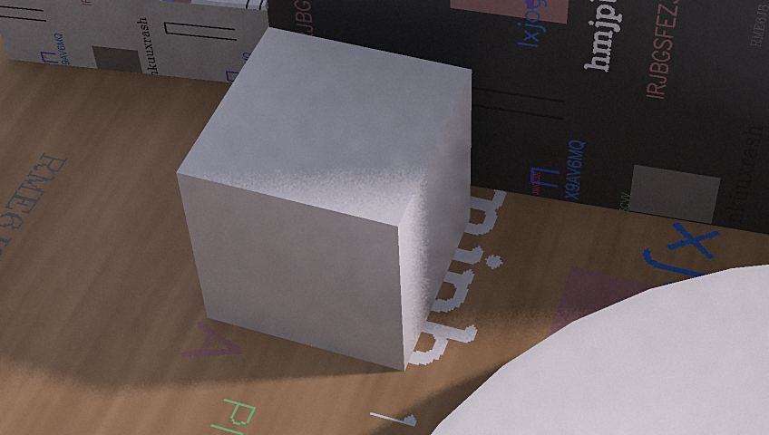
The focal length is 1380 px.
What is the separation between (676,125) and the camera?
1.060ft

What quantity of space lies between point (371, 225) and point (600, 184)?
83mm

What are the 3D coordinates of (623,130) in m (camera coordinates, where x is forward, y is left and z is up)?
(0.329, -0.057, 0.021)

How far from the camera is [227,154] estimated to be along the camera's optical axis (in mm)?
297

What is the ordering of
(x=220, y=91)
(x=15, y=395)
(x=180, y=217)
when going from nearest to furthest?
(x=15, y=395), (x=180, y=217), (x=220, y=91)

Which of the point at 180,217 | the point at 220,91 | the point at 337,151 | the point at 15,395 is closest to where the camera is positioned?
the point at 337,151

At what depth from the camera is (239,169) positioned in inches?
11.58

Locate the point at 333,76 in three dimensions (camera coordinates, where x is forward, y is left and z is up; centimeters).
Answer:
(31.3, 1.2, 3.2)

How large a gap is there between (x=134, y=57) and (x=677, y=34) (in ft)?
0.52

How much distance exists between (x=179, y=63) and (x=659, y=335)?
0.528 ft

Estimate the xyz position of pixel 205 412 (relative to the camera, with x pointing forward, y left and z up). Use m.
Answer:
(0.313, 0.041, -0.044)

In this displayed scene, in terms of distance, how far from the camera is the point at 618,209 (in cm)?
34.9

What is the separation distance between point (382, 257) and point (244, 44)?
0.11 metres

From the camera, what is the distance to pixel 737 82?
0.31 metres

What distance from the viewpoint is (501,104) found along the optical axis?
333 millimetres

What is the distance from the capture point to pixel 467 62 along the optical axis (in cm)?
32.6

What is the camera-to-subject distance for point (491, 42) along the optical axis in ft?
1.05

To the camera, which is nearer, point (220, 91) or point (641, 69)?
point (641, 69)

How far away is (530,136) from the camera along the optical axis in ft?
1.11

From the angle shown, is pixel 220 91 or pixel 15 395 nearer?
pixel 15 395

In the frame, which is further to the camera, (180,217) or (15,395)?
(180,217)

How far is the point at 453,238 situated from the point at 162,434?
0.08 metres

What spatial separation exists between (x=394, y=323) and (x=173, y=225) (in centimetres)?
7.5
